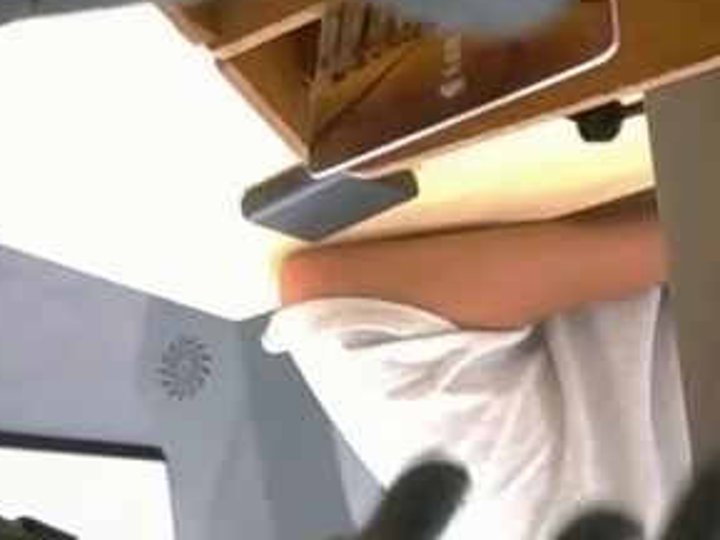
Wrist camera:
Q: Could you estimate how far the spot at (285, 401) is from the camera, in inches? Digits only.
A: 63.6
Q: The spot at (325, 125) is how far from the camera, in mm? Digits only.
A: 188
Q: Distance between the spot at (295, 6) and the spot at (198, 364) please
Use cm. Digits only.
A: 146.5
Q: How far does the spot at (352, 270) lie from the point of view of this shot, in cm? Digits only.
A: 61.8
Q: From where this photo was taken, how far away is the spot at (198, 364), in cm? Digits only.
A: 164.3
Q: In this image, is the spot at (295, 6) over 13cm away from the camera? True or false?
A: True.
